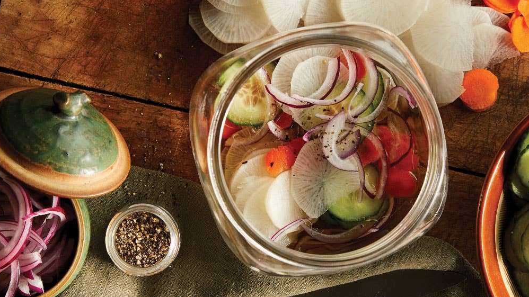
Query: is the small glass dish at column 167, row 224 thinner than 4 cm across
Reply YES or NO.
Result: NO
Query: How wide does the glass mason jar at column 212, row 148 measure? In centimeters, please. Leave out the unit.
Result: 13.7
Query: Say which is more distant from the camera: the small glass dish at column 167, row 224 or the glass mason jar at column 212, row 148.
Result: small glass dish
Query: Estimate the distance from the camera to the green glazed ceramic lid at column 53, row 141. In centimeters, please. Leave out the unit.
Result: 38.8
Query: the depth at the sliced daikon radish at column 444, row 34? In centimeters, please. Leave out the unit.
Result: 44.1
